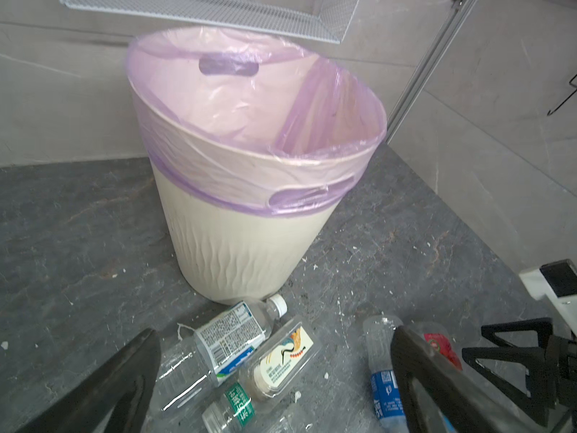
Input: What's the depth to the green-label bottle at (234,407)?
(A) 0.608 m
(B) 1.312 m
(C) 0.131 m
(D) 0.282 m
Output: (D) 0.282 m
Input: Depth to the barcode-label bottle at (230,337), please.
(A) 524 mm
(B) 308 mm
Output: (B) 308 mm
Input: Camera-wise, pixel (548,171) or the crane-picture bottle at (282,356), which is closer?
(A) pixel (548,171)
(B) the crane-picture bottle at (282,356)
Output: (B) the crane-picture bottle at (282,356)
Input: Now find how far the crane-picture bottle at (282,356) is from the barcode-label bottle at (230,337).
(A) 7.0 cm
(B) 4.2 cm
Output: (A) 7.0 cm
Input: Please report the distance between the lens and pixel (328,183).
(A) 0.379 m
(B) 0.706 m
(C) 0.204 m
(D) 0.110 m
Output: (C) 0.204 m
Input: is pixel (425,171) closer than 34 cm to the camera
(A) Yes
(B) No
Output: (B) No
